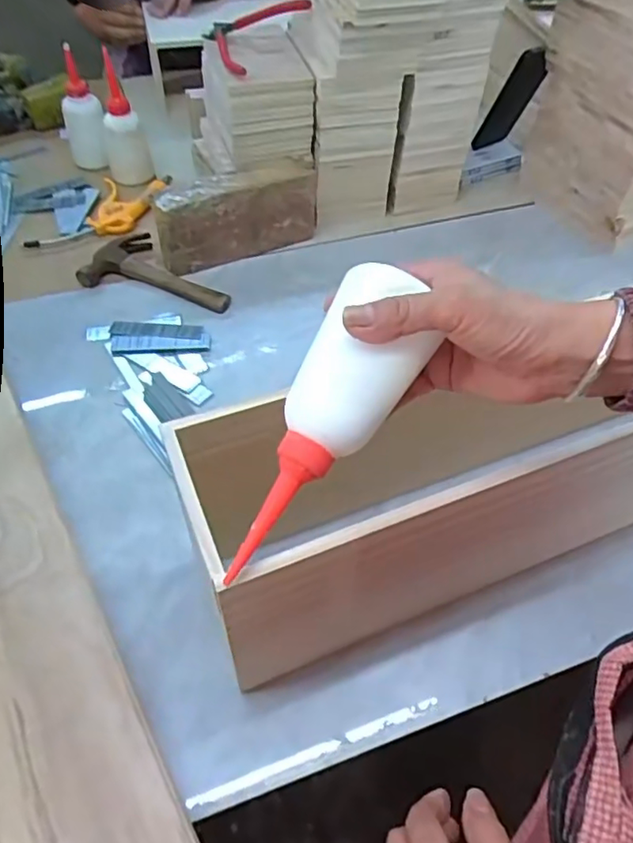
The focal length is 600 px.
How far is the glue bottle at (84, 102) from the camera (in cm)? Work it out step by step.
Edges: (67, 42), (83, 169)
True size across the line of sight ≈ 18.3 cm
Apparent size = √((83 - 67)² + (169 - 42)²) = 128 px
Distance = focal length × true size / apparent size = 600 × 18.3 / 128 = 85.8 cm
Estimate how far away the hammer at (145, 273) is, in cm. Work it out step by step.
Edges: (75, 272), (231, 302)
True size across the line of sight ≈ 20.1 cm
Apparent size = √((231 - 75)² + (302 - 272)²) = 159 px
Distance = focal length × true size / apparent size = 600 × 20.1 / 159 = 75.8 cm
